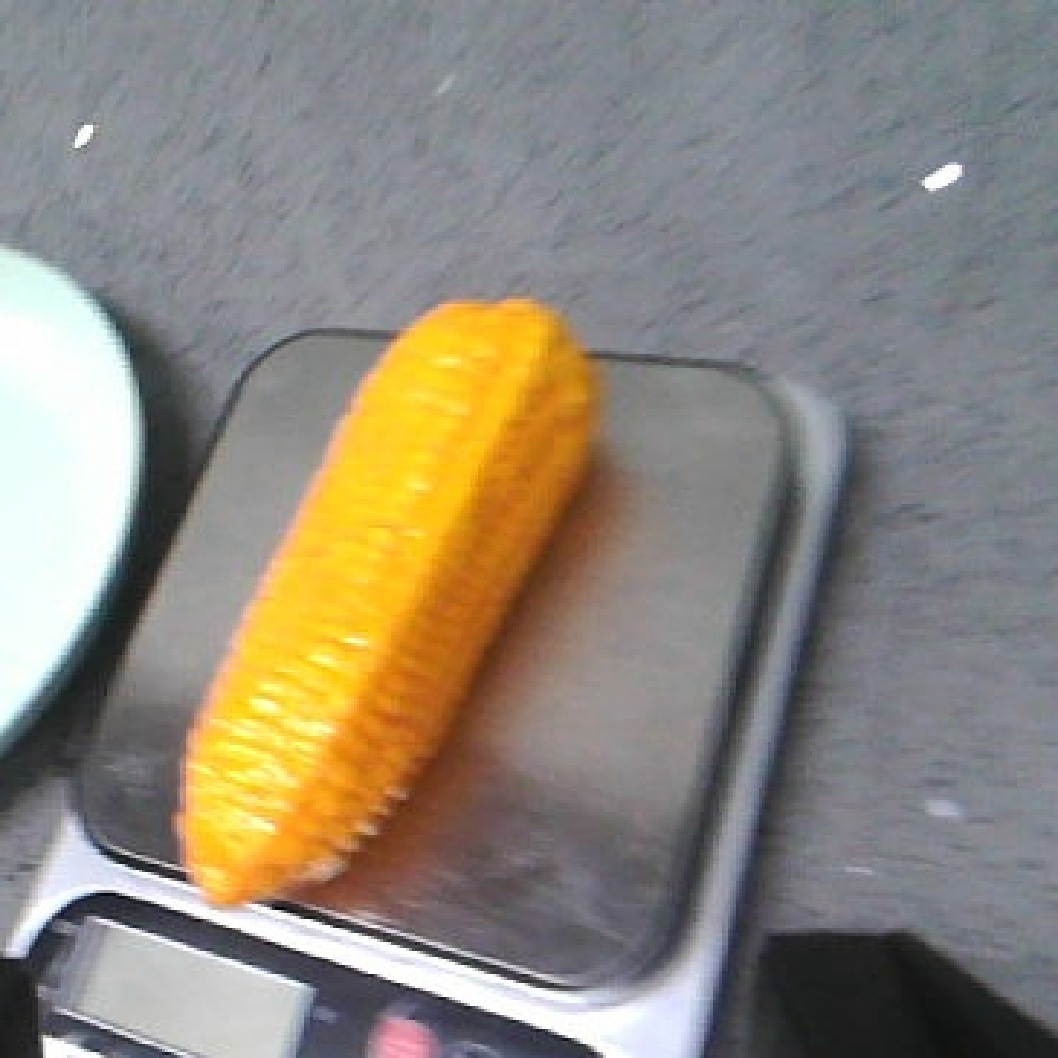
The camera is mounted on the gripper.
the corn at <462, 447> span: 134 mm.
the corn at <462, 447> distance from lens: 276 mm.
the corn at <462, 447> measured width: 46 mm.
